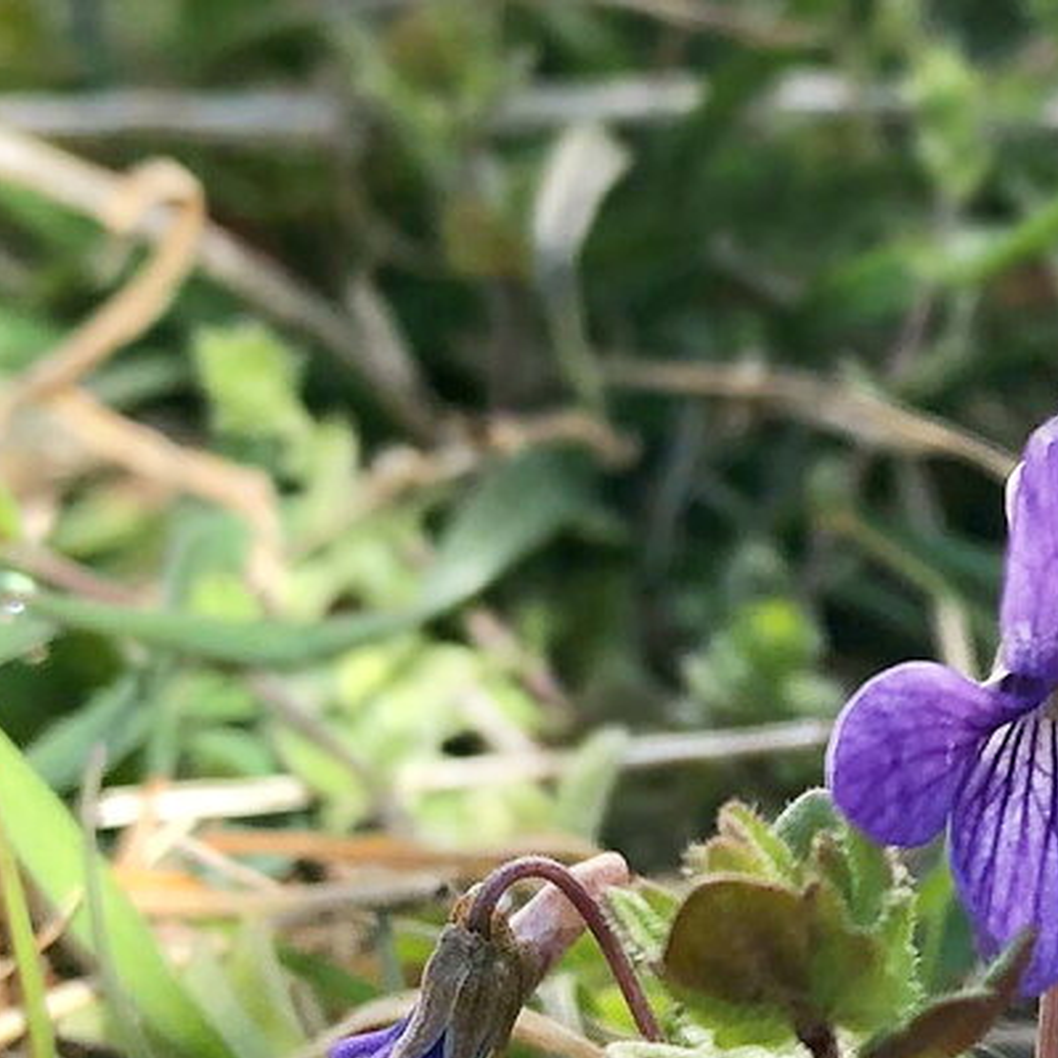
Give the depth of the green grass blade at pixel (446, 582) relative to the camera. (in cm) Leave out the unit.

19.0

